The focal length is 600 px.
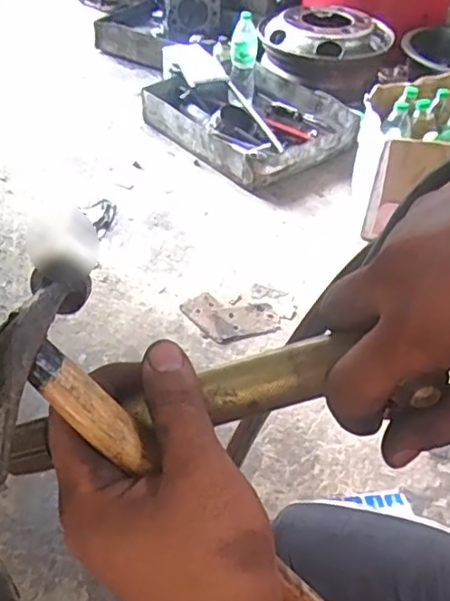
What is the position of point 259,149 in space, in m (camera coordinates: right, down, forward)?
(0.084, -0.377, 1.525)

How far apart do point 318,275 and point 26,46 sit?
136.3 cm

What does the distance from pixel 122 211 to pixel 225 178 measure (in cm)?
27.4

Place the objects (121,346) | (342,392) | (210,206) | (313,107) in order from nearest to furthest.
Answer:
(342,392) → (121,346) → (210,206) → (313,107)

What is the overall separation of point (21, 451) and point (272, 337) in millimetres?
911

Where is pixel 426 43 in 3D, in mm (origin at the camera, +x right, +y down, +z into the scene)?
(612, -778, 1898)

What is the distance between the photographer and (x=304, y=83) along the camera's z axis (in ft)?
5.568

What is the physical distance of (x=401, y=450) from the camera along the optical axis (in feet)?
0.857

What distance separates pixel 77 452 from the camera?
0.254m

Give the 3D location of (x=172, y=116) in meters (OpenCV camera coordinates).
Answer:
(-0.138, -0.475, 1.570)

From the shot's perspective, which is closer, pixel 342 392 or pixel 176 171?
pixel 342 392

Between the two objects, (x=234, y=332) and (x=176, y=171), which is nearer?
(x=234, y=332)

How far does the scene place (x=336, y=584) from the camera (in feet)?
1.932

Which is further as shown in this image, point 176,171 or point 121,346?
point 176,171

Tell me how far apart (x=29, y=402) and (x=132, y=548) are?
0.863 m

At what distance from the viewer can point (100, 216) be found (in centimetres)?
138.5

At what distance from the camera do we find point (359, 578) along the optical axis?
0.584 meters

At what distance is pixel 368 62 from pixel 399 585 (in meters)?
1.445

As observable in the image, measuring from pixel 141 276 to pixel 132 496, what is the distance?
1049mm

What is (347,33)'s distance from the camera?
1.657 meters

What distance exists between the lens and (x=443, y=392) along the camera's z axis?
24.7cm

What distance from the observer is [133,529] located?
23.2 cm

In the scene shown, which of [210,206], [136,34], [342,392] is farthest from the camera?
[136,34]
